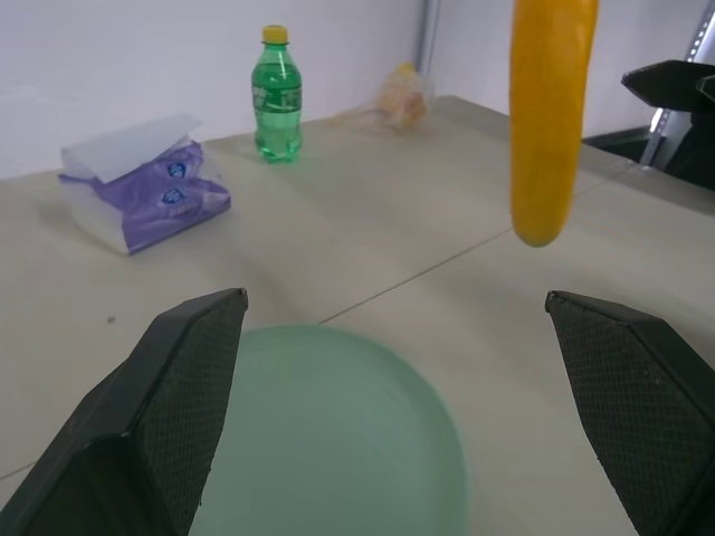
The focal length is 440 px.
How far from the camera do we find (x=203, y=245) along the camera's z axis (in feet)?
1.376

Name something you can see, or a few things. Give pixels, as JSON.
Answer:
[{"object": "banana", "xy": [550, 111]}]

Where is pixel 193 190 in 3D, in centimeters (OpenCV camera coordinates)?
(-16.2, -8.0, 43.9)

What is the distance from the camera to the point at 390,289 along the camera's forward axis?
0.386 metres

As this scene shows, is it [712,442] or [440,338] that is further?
[440,338]

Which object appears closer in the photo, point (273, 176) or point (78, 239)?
point (78, 239)

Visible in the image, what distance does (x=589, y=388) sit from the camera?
0.276ft

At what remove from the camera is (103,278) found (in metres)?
0.372

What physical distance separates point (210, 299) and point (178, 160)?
1.339 ft

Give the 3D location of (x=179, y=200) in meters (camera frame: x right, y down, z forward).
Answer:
(-0.170, -0.068, 0.422)

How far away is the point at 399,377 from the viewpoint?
0.938 ft

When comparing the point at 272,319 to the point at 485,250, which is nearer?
the point at 272,319

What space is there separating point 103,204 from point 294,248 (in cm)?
17.2

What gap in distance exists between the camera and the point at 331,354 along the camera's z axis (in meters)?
0.300

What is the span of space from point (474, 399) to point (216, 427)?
23.8 cm

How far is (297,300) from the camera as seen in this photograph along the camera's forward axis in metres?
0.364

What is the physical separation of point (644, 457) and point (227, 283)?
0.347 meters

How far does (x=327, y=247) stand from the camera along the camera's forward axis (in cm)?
43.0
